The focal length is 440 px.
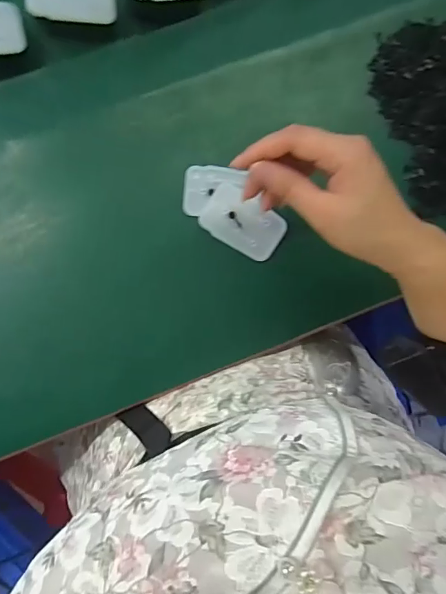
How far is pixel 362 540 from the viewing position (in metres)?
0.20

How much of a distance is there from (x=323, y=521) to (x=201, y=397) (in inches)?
7.02

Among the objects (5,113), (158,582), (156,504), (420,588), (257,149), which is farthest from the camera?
(5,113)

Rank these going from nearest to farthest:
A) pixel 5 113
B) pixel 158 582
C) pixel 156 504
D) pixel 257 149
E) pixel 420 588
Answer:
1. pixel 420 588
2. pixel 158 582
3. pixel 156 504
4. pixel 257 149
5. pixel 5 113

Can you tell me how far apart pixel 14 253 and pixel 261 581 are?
30.9cm

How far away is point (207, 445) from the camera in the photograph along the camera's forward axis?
0.25m

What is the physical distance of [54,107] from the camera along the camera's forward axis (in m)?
0.36

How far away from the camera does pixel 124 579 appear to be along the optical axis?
20.9 cm

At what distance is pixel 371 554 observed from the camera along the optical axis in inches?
7.40

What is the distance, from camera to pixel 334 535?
0.20m

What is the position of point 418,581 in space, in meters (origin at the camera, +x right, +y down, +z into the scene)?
(0.074, 0.108, 0.173)

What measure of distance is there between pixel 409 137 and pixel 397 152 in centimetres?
1.6

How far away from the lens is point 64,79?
35.6 centimetres

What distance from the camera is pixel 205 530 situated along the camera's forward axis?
0.21 metres

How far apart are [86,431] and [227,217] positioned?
11.01 inches

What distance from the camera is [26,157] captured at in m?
0.36

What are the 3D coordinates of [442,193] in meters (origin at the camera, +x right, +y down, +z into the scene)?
(0.194, -0.093, 0.397)

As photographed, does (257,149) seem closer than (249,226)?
Yes

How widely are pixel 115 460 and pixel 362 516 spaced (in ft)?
0.76

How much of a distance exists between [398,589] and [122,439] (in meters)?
0.26

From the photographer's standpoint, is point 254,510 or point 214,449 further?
point 214,449

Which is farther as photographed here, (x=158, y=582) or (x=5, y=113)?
(x=5, y=113)

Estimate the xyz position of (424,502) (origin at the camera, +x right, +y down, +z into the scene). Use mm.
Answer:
(90, 92, 203)
